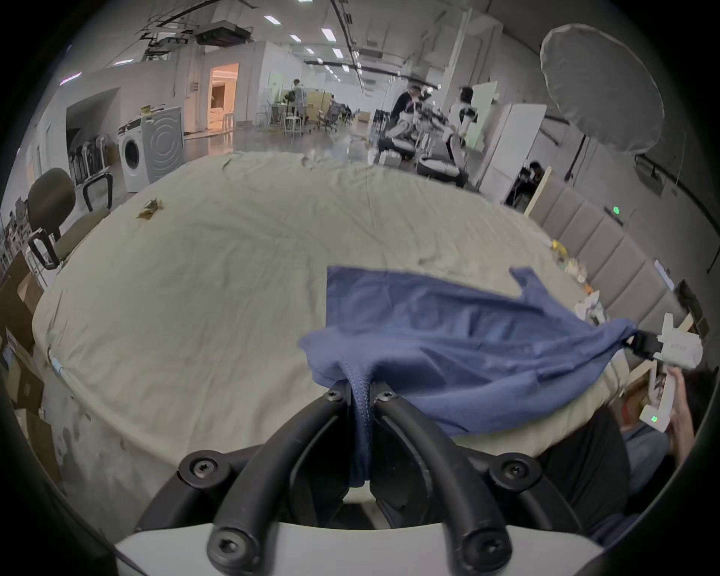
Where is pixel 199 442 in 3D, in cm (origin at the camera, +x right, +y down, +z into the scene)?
(-15.9, 15.2, 13.4)

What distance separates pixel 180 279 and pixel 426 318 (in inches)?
15.24

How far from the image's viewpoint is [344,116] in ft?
16.66

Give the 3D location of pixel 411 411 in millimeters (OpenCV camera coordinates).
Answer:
(20, 48, 74)

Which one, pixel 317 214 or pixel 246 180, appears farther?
pixel 246 180

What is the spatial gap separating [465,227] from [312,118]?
6420mm

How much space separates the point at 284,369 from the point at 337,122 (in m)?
6.98

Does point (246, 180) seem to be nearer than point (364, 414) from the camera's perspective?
No

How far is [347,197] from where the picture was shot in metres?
0.55

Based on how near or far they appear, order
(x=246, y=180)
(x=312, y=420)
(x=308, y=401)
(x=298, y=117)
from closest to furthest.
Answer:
1. (x=312, y=420)
2. (x=308, y=401)
3. (x=246, y=180)
4. (x=298, y=117)

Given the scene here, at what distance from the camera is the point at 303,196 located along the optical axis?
51.0 cm

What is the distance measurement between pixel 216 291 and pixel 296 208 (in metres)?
0.28

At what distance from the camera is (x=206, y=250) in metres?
0.32

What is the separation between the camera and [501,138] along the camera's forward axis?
2275 millimetres

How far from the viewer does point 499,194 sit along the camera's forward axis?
2423 mm

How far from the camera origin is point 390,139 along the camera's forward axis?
321.6 centimetres

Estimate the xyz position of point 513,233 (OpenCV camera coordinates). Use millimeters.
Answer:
(626, -225, 709)

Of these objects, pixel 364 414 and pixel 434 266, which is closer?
pixel 364 414

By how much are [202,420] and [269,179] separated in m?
0.64

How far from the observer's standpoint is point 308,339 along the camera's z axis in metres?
0.24

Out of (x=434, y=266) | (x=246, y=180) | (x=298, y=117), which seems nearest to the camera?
(x=434, y=266)

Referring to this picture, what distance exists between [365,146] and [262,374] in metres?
4.97

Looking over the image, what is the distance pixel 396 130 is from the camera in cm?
316.2
